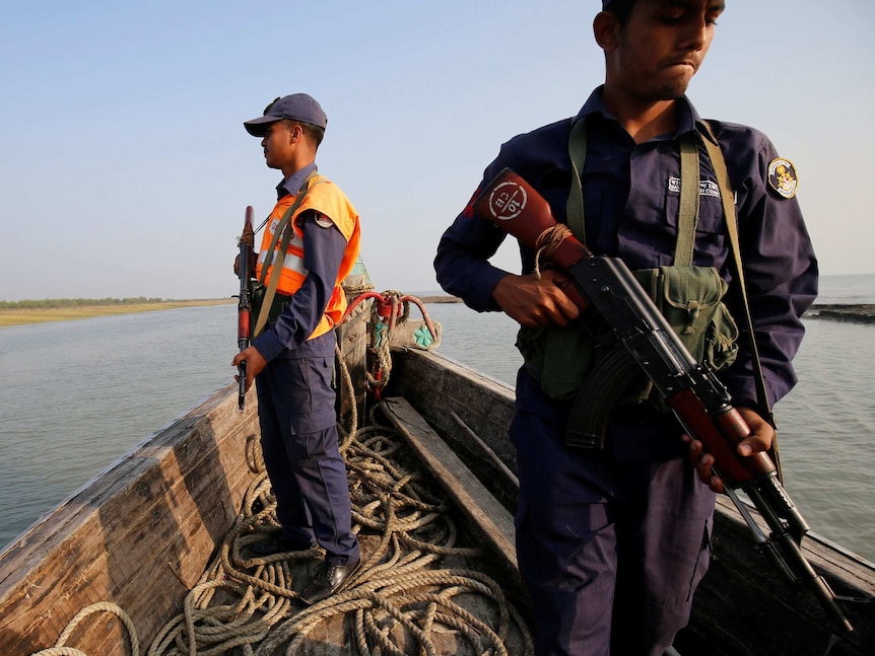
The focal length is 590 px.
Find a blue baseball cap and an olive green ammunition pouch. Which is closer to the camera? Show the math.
Blue baseball cap: at (288, 112), depth ≈ 179.0 cm
Olive green ammunition pouch: at (673, 302), depth ≈ 102.9 cm
Compare the depths: 102.9 < 179.0
Closer to the camera: olive green ammunition pouch
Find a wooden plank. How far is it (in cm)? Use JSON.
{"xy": [455, 479], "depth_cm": 207.5}
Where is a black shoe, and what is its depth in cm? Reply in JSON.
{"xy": [278, 547], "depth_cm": 189.2}
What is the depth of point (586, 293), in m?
1.066
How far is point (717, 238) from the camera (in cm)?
107.0
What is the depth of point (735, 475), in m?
0.989
